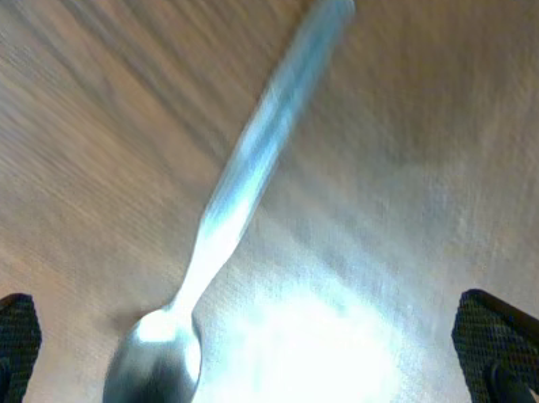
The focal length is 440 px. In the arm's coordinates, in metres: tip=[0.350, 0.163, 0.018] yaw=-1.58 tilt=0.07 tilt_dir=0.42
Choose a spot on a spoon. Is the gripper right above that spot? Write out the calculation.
Spoon: pixel (154, 373)
Spot straight below the gripper: (249, 243)
Error right in the image: about -0.029 m
Error up in the image: about -0.046 m
Image right, in the arm's axes = (cos(yaw), sin(yaw)) = (cos(-1.58), sin(-1.58)) = (-0.009, -1.000)
Image up, in the arm's axes = (-sin(yaw), cos(yaw)) = (1.000, -0.009)
Move = error right * image right + error up * image up = -0.029 * (-0.009, -1.000) + (-0.046) * (1.000, -0.009) = (-0.046, 0.029) m
New position = tip + move = (0.350, 0.163) + (-0.046, 0.029) = (0.304, 0.192) m
Length of the move = sqrt((-0.046)^2 + 0.029^2) = 0.054 m
Lined up (within 0.02 m)? 0.054 >= 0.02, so no
